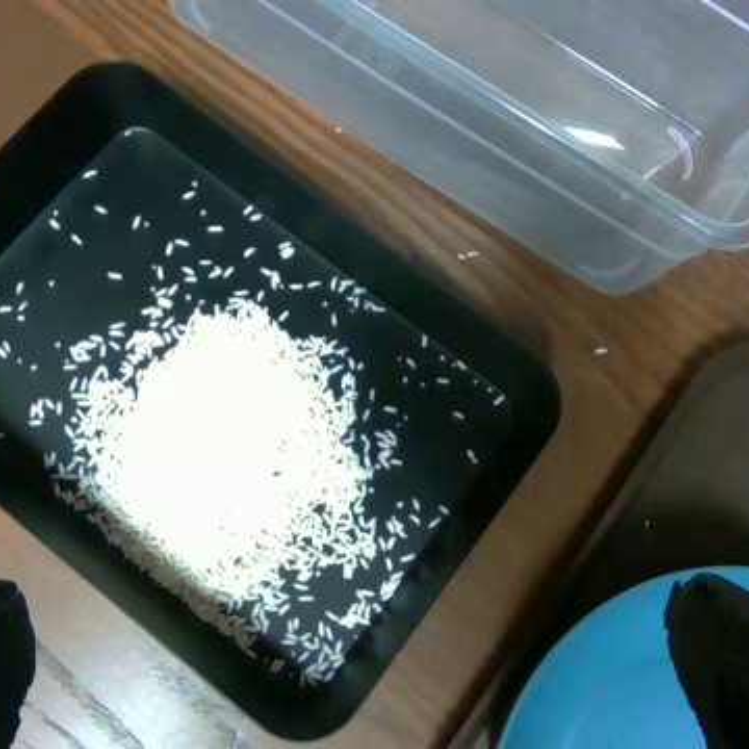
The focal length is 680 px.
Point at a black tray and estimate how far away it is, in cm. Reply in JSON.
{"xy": [117, 125], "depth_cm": 34.0}
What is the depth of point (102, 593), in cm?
29.0
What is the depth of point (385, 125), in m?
0.319
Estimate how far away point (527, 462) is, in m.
0.314
